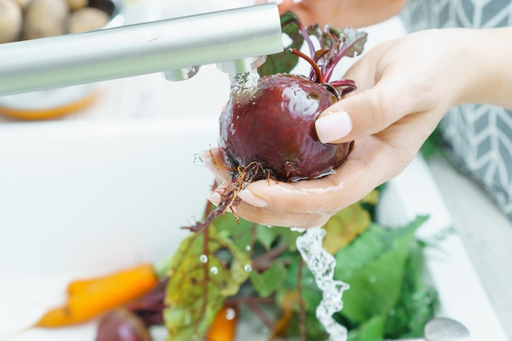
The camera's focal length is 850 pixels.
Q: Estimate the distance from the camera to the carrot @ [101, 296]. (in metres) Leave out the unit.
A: 0.857
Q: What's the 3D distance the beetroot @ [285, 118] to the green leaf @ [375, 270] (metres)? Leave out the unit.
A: 0.249
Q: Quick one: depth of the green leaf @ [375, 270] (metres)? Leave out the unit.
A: 0.726
